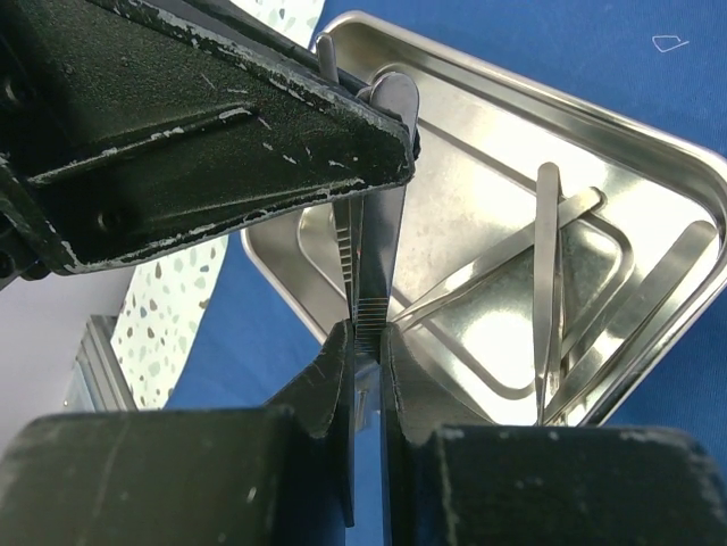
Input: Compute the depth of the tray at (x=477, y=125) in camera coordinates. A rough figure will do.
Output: 24 centimeters
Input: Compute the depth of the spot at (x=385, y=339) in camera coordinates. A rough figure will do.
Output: 13 centimeters
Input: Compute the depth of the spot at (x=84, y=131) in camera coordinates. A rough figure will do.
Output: 9 centimeters
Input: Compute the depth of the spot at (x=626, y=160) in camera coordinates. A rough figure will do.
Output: 19 centimeters
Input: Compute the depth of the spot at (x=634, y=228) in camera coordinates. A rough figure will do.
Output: 19 centimeters
